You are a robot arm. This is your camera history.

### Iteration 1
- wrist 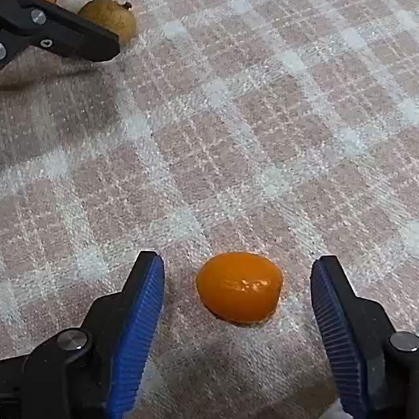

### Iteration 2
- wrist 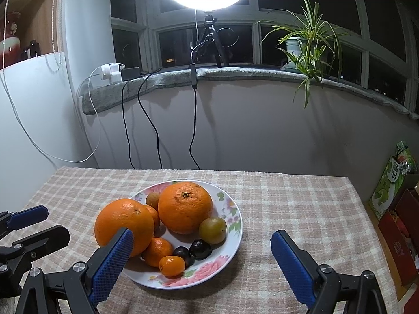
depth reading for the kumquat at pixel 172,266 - 7 inches
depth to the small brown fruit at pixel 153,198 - 10 inches
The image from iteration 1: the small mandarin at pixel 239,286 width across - 1 inch
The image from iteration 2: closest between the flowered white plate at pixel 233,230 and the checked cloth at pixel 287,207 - The flowered white plate
